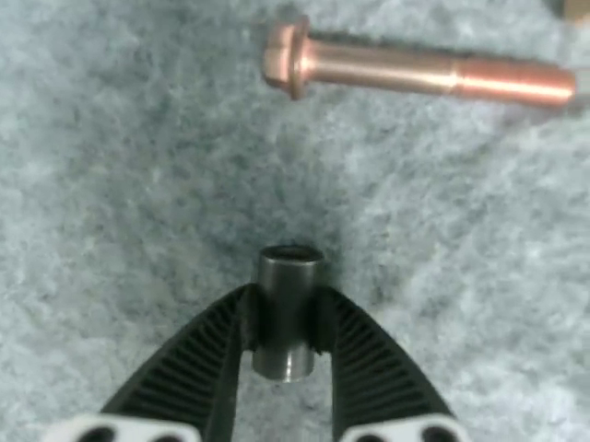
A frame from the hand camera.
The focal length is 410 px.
### Need the farther of the grey mat at pixel <112, 185> and the point at <496, 134> from the camera.
grey mat at pixel <112, 185>

### How far off is the point at <299, 403> from whoever took this picture? (in mm)
128

### What's the z-distance of the point at <514, 267> from the camera? (in mm)
110

### The dark sleeve at pixel <288, 319> is less than 200 millimetres from camera, true?
yes

### What distance is the copper bolt at pixel <414, 72> from the camera at? (in mm)
99

### So is the point at <338, 44> further from the camera than 67 millimetres, would you say?
yes

### So how far away from us is the point at <465, 300> in this picture? (in mm)
114

